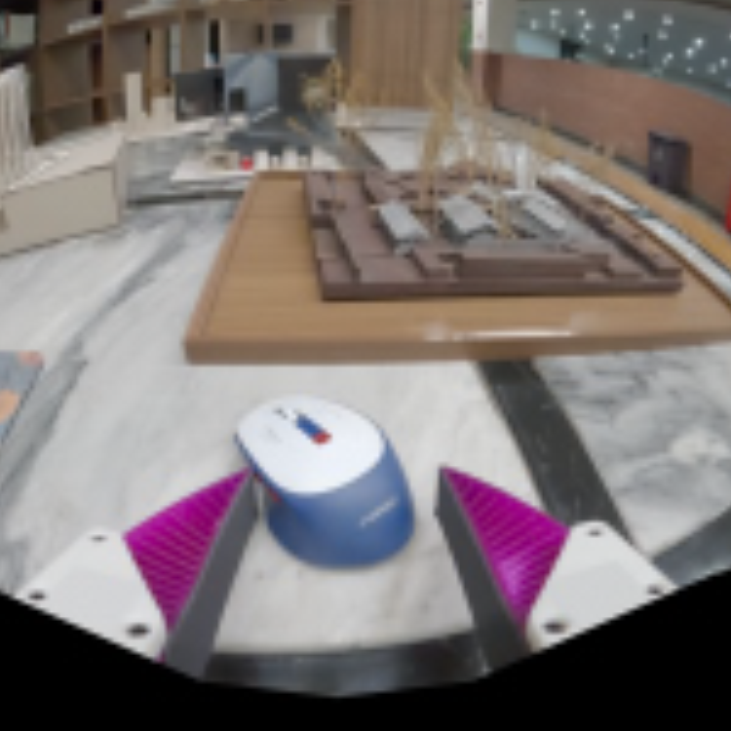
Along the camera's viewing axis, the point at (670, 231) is 63.0 cm out.
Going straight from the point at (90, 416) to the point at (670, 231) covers 90.7 cm.
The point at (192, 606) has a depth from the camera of 8.4 cm.
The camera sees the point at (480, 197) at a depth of 47.6 cm.
